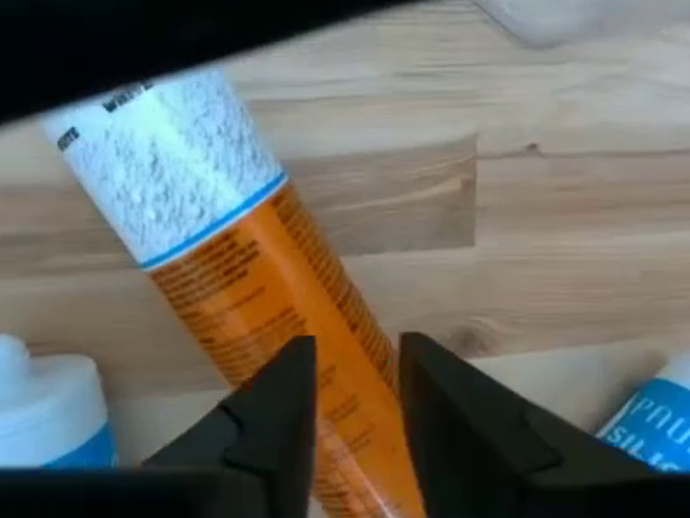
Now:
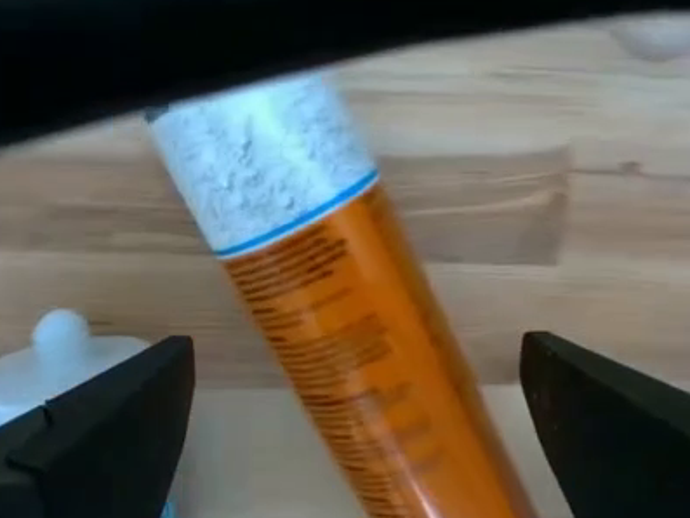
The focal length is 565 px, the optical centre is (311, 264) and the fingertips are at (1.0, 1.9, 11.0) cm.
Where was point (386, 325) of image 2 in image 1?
[304, 317]
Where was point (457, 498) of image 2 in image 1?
[391, 469]
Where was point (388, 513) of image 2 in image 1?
[331, 493]
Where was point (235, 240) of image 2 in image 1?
[155, 252]
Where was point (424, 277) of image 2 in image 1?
[341, 269]
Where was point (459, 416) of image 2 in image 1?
[384, 392]
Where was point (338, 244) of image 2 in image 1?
[250, 246]
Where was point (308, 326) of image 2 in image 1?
[232, 326]
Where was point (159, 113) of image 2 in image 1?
[69, 140]
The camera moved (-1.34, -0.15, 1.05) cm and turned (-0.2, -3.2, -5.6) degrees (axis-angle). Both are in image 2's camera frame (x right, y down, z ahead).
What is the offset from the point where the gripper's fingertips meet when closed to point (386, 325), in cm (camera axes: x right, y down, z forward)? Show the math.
Same point in image 1: (304, 317)
Lens distortion: small
Corrected for the turn = (304, 317) rotated by (0.2, 3.2, 5.6) degrees = (330, 316)
Shift in x = 330 − 386 = -56 px
Pixels from centre = 330 − 311 = 19 px
Depth = (focal length × move right − pixels from centre × move ahead) ÷ shift = (565 × (-1.34) − 19 × 1.05) ÷ (-56) = (-757.1 − 19.95) ÷ (-56) = -777.05 ÷ (-56) = 13.9 cm
Right of the camera = (x − centre x) × depth ÷ focal length = (386 − 311) × 13.9 ÷ 565 = 1.8 cm
Down from the camera = (y − centre y) × depth ÷ focal length = (325 − 264) × 13.9 ÷ 565 = 1.5 cm
Offset = (right, down, depth) − fingertips = (1.8, 1.5, 13.9) − (1.0, 1.9, 11.0) = (0.8, -0.4, 2.9) cm
Between the fingers? no
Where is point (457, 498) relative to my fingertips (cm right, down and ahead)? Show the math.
Same point in image 1: (391, 469)
Lens distortion: small
Corrected for the turn = (391, 469) rotated by (0.2, 3.2, 5.6) degrees = (403, 477)
Shift in x = 403 − 457 = -54 px
Pixels from centre = 403 − 311 = 92 px
Depth = (focal length × move right − pixels from centre × move ahead) ÷ shift = (565 × (-1.34) − 92 × 1.05) ÷ (-54) = (-757.1 − 96.6) ÷ (-54) = -853.7 ÷ (-54) = 15.8 cm
Right of the camera = (x − centre x) × depth ÷ focal length = (457 − 311) × 15.8 ÷ 565 = 4.1 cm
Down from the camera = (y − centre y) × depth ÷ focal length = (498 − 264) × 15.8 ÷ 565 = 6.5 cm
Offset = (right, down, depth) − fingertips = (4.1, 6.5, 15.8) − (1.0, 1.9, 11.0) = (3.1, 4.6, 4.8) cm
Between the fingers? no
